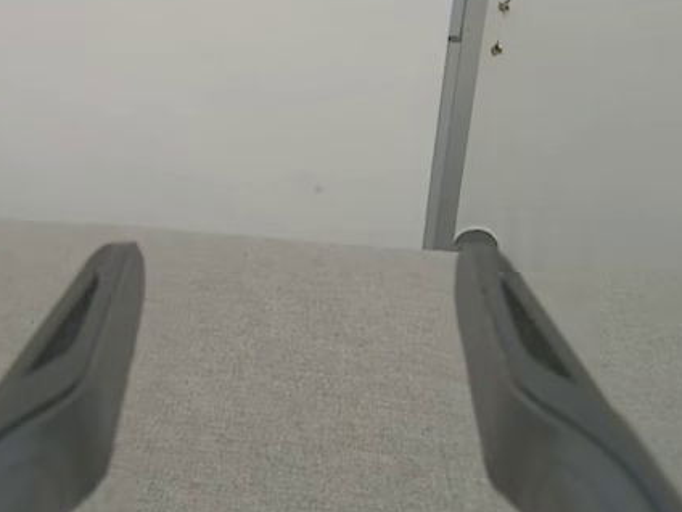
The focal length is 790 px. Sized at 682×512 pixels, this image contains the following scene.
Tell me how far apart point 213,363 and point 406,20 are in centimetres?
36.8

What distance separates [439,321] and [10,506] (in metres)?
0.369

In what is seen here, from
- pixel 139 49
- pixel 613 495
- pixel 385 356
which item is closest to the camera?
pixel 613 495

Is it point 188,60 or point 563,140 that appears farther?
point 563,140

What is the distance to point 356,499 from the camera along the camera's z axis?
320 millimetres

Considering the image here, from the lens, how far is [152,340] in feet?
1.269

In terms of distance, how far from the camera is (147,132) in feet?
2.261

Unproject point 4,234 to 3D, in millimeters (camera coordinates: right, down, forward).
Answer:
(-208, -12, 485)

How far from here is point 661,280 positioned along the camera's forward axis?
0.520 metres

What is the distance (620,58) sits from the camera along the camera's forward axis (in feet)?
2.370

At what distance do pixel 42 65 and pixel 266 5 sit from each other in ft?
0.663

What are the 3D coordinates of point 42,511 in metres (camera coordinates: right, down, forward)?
(-0.030, 0.025, 0.082)

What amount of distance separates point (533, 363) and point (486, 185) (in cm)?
72.3

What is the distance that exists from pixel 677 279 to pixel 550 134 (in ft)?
0.900

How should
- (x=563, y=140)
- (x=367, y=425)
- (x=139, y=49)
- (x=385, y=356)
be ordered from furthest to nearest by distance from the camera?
(x=563, y=140) → (x=139, y=49) → (x=385, y=356) → (x=367, y=425)

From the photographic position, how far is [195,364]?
0.374 m

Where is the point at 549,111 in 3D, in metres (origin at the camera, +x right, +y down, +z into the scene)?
(0.195, -0.135, 0.752)

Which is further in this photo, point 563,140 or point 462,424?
point 563,140

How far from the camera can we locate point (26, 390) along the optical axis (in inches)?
3.37

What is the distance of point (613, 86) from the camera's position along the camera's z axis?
73.8cm

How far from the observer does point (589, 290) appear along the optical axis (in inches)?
19.35

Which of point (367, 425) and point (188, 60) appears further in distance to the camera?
point (188, 60)

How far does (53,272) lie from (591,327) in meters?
0.295
